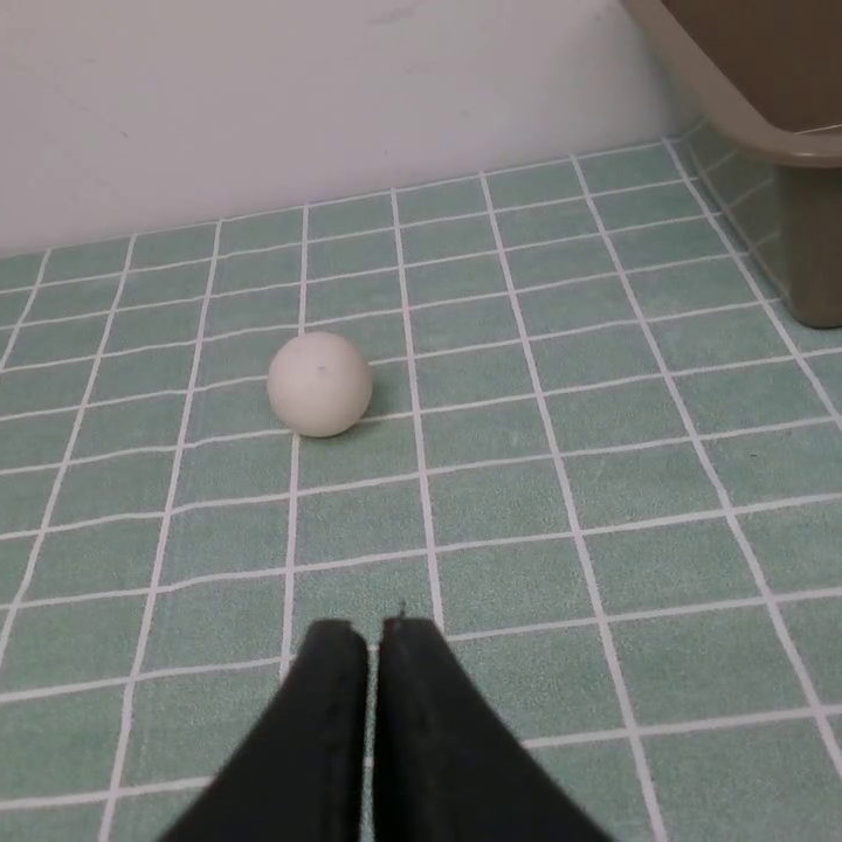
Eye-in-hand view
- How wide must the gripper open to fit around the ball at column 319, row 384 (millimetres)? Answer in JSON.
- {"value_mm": 40}
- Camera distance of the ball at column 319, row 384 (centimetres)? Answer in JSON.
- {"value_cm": 38.7}
